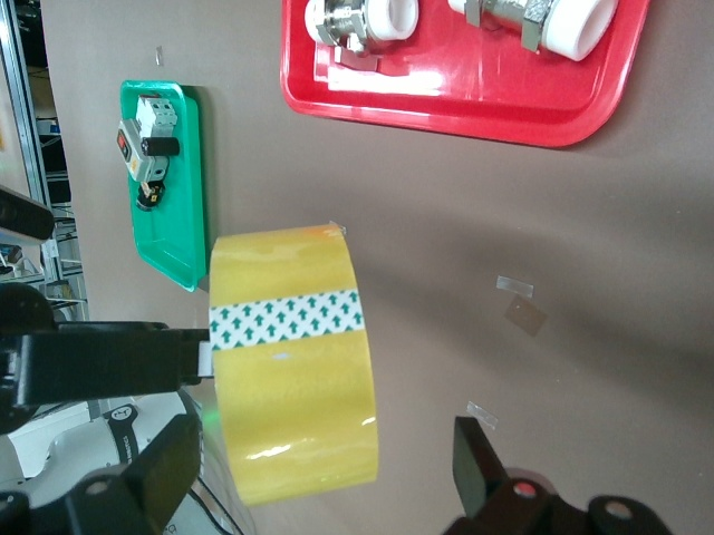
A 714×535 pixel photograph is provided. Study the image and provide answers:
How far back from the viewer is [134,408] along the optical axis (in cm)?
88.4

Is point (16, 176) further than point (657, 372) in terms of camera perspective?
Yes

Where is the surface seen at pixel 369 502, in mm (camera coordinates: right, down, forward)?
(13, 298, 549)

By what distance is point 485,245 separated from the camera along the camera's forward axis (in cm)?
36.2

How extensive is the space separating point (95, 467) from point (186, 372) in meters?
0.758

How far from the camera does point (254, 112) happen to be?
55.0 centimetres

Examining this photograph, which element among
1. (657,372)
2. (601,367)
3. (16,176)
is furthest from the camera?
(16,176)

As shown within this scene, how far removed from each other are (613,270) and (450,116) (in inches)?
6.47

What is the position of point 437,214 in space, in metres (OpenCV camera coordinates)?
(0.070, -0.049, 0.388)

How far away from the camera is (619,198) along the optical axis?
0.286m

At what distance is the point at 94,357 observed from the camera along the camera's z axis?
0.210 meters

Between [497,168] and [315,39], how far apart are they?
20.7cm

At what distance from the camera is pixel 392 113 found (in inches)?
14.71

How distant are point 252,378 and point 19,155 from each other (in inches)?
82.02

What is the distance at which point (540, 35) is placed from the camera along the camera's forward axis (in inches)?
10.13

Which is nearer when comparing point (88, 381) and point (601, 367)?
point (88, 381)

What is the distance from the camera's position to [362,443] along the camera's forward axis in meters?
0.190

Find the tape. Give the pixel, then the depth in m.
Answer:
(297, 368), 0.185 m
